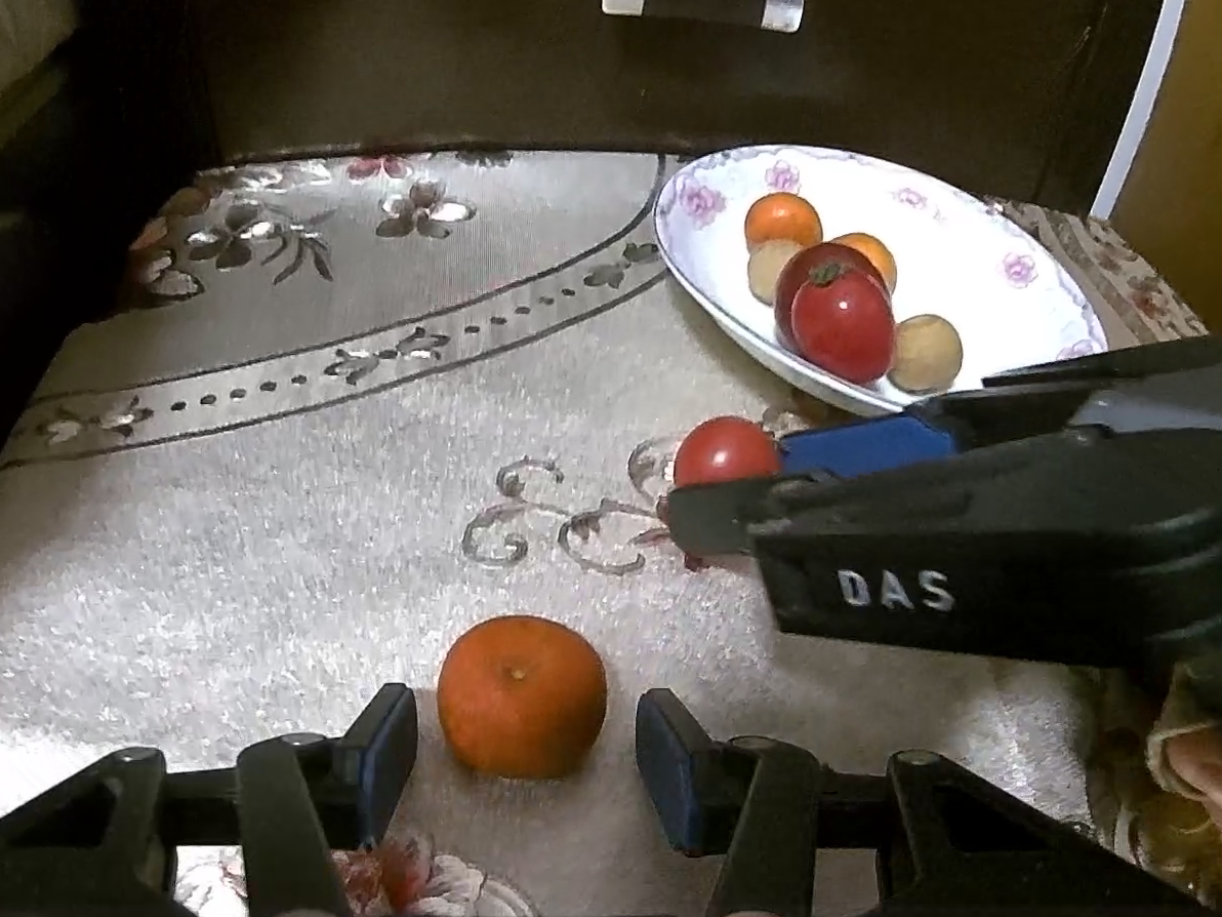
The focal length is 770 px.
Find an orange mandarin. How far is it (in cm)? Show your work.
Pixel: (522, 698)
Endpoints: (436, 697), (607, 697)
Size in pixels = 607 - 436 = 171 px
Real size ≈ 3.4 cm
Depth = focal length · real size / size in pixels = 770 · 3.4 / 171 = 15.3 cm
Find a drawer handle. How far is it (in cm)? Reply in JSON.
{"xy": [701, 2], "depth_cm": 25.8}
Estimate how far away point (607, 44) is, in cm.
28.9
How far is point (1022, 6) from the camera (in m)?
0.250
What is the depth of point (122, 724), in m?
0.157
